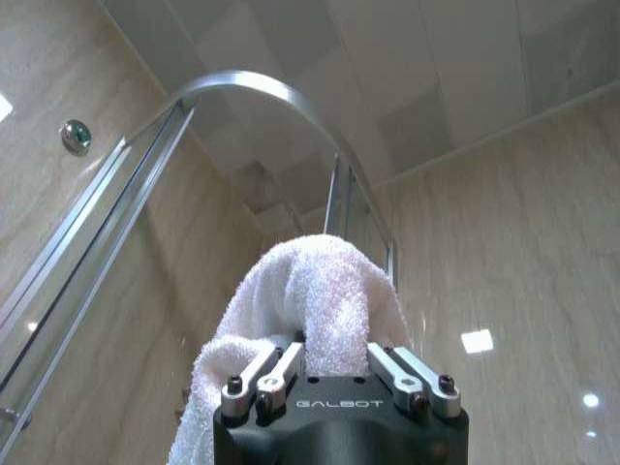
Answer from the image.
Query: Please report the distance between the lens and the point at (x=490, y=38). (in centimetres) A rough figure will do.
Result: About 113 centimetres from the camera.
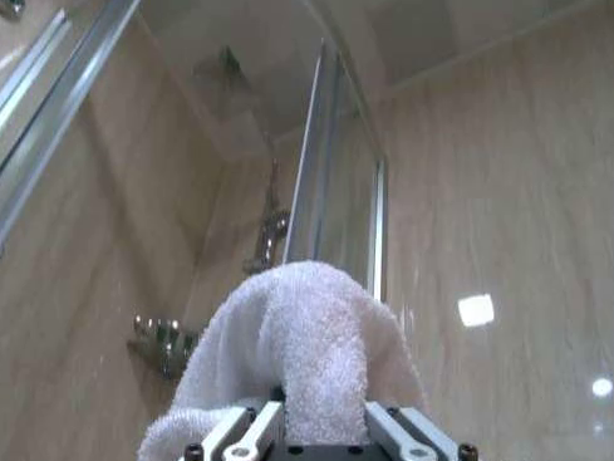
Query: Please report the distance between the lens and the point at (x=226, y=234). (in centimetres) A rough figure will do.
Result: About 178 centimetres from the camera.
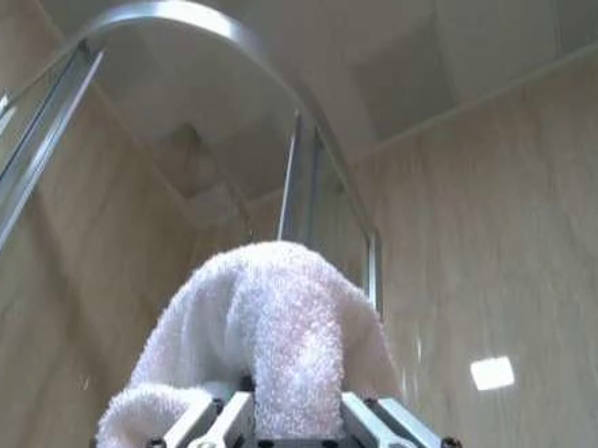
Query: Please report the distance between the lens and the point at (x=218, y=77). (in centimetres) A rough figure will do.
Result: About 152 centimetres from the camera.
